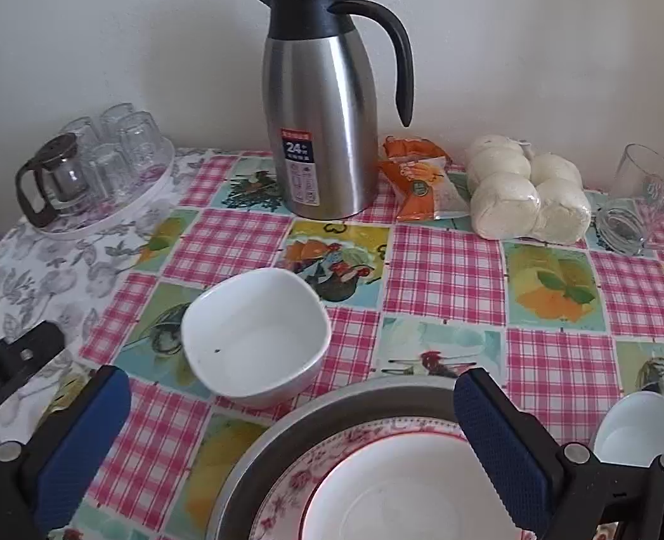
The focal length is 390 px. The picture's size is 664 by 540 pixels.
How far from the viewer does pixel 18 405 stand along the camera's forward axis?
0.970 ft

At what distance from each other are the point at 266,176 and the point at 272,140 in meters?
0.119

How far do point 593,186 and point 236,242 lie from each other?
1.774 ft

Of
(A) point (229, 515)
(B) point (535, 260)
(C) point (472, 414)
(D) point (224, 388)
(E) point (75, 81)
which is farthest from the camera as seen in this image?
(E) point (75, 81)

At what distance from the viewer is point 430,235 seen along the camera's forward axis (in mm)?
428

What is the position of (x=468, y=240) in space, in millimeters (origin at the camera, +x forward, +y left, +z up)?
(423, -156, 32)

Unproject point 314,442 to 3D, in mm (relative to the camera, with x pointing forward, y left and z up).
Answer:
(230, 9, -109)

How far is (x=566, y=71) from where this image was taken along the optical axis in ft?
1.326

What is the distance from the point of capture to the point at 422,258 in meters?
0.407

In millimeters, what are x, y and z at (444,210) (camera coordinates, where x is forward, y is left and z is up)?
(432, -131, 66)

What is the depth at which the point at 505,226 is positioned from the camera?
398 mm

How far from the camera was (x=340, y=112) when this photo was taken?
0.371 m

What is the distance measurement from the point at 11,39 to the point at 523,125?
97.6cm

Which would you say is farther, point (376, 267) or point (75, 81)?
point (75, 81)

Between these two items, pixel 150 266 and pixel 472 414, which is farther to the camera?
pixel 150 266

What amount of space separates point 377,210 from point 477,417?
38.7 centimetres

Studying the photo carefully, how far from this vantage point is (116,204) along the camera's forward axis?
498mm

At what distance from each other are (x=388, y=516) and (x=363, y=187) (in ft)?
1.128

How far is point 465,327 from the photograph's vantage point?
0.349m

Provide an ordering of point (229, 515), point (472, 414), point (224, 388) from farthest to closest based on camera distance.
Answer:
1. point (224, 388)
2. point (229, 515)
3. point (472, 414)

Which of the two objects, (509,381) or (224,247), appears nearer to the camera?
(509,381)

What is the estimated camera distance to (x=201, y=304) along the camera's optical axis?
1.017 feet

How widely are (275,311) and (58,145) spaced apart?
0.440 meters
